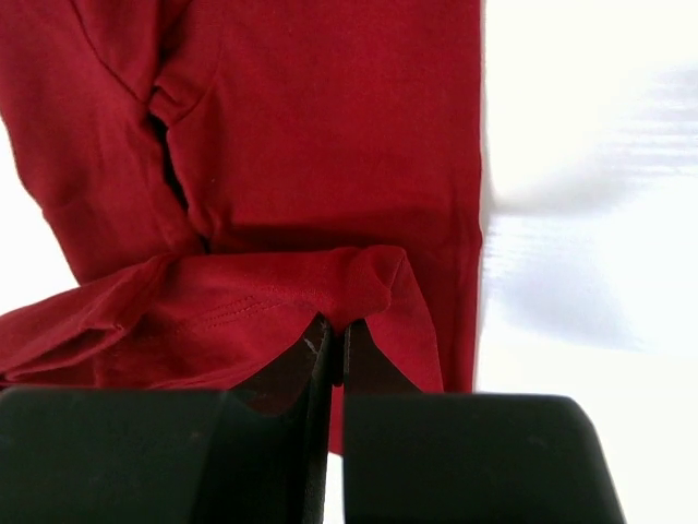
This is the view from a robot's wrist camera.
Operator: What's the distance from my viewpoint to the spot at pixel (223, 370)?
A) 20.1cm
B) 46.3cm
C) 30.5cm
D) 70.3cm
Robot: A
Operator: Give me the depth of the spot at pixel (130, 353).
A) 20.7cm
B) 38.9cm
Robot: A
Operator: So is the spot at pixel (29, 26) further from the camera than 10cm, would you say?
A) No
B) Yes
Robot: B
